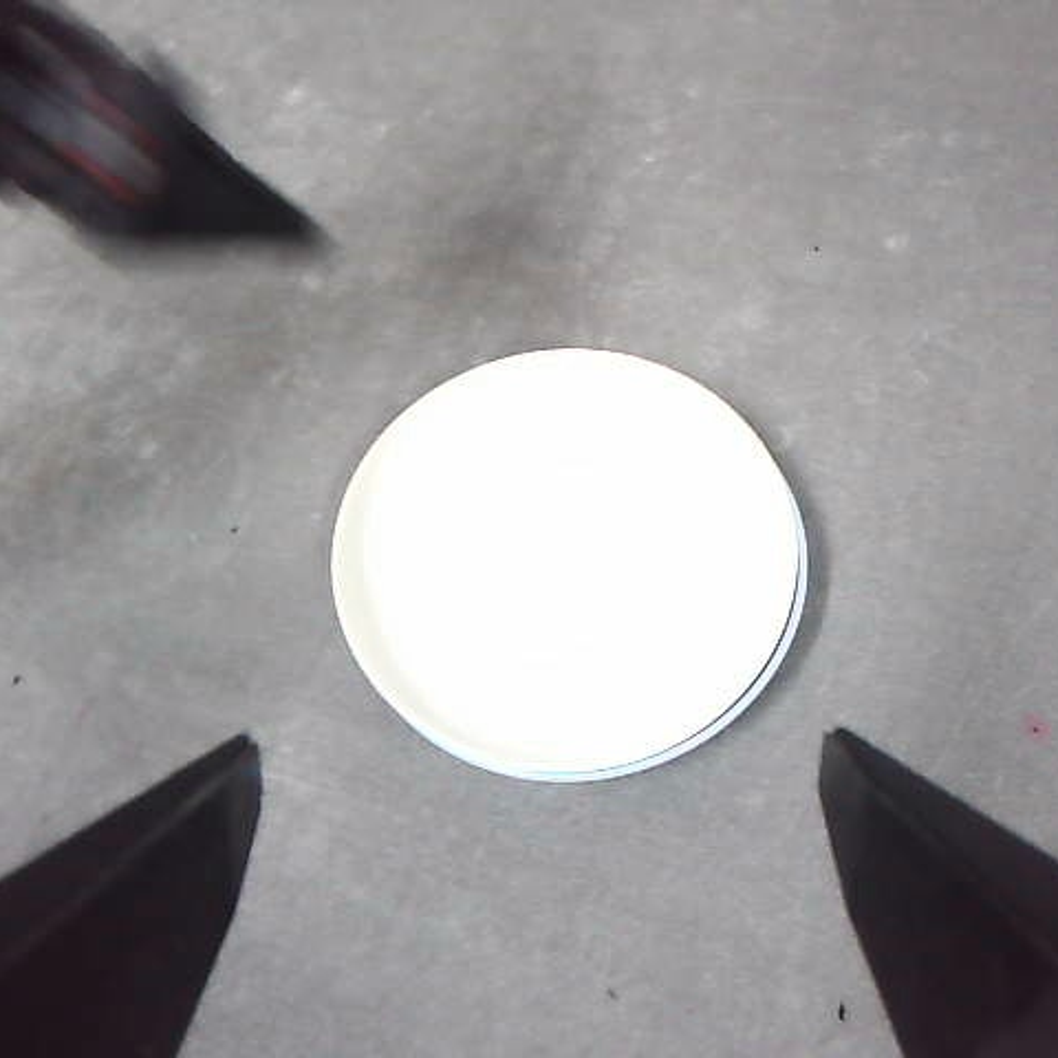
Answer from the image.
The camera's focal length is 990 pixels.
How wide should I open the fingers to get around the white plate? Answer in a sentence.
The physical width of the white plate comes out to 205 mm.

What's the z-distance of the white plate from the camera? Answer in a sentence.
In this image, the depth of the white plate is roughly 460 mm.

